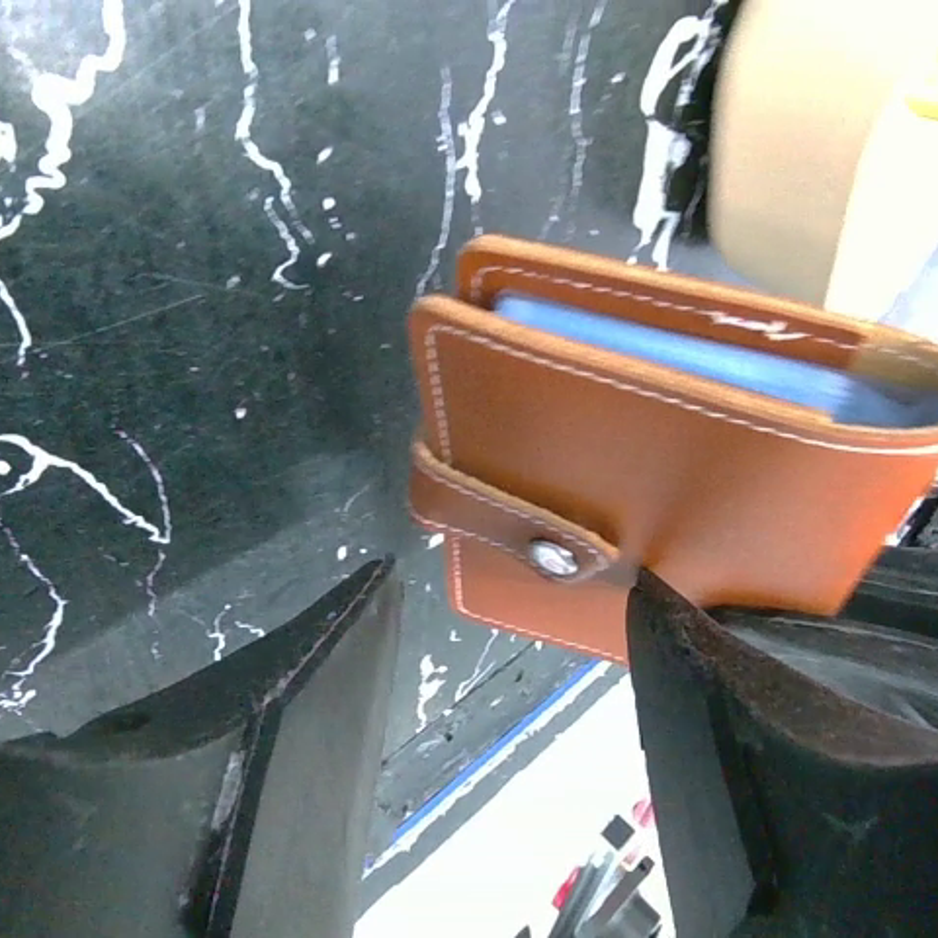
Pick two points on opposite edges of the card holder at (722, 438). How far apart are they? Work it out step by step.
Real size: about 7.3 cm
Edges: (422, 411), (894, 529)
Apparent size = sqrt((894 - 422)^2 + (529 - 411)^2) = 487 px
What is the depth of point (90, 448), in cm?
11.2
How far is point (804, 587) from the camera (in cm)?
13.1
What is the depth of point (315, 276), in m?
0.125
